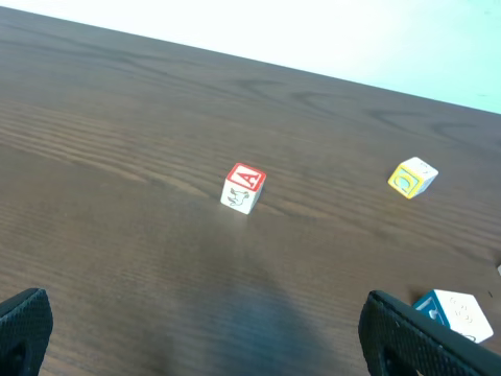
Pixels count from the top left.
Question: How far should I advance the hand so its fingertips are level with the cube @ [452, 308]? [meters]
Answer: 0.11 meters.

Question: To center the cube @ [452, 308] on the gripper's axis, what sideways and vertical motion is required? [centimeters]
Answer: 18 centimeters right and 11 centimeters down.

